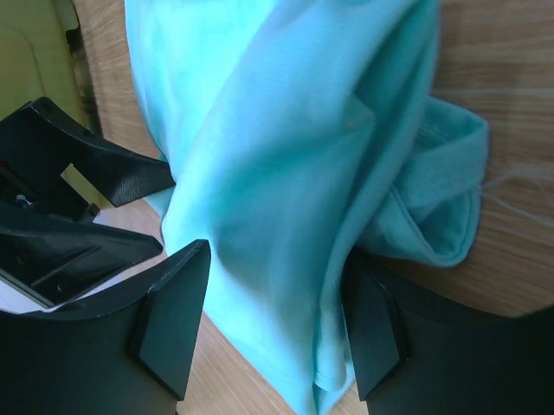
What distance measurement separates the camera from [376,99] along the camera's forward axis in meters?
0.099

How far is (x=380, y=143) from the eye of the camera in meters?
0.103

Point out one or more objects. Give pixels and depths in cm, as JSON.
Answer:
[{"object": "teal t-shirt", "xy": [259, 130], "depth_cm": 10.7}]

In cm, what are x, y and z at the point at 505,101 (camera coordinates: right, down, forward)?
(6.1, -2.8, 8.9)

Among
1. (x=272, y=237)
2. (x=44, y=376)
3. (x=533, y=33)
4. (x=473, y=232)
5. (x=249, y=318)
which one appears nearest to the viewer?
(x=44, y=376)

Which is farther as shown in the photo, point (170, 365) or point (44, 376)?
point (170, 365)

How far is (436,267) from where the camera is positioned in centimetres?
11.8

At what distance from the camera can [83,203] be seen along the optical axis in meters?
0.284

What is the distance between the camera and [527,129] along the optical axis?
0.087 metres

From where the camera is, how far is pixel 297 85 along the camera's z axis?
9.6 cm

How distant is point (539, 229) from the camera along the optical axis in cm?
9.0

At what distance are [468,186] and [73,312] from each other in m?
0.106

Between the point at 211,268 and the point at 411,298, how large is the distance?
93 millimetres

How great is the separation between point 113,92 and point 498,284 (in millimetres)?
445

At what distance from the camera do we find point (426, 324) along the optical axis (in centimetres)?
6.2

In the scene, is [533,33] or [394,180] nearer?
[533,33]

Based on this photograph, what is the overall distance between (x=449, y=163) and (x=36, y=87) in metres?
0.539

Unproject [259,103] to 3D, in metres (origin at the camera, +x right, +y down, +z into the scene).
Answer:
(-0.006, -0.032, 0.104)
